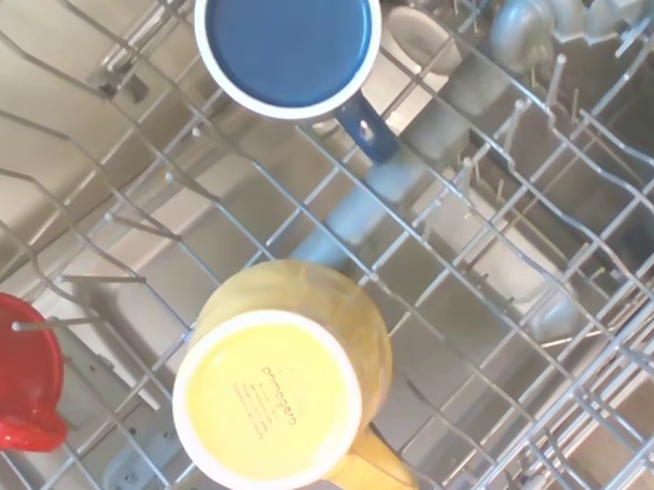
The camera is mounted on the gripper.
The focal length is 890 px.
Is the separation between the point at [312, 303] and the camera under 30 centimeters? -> no
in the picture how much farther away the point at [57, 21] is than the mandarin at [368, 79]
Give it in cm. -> This photo doesn't show any mandarin.
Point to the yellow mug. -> [286, 383]
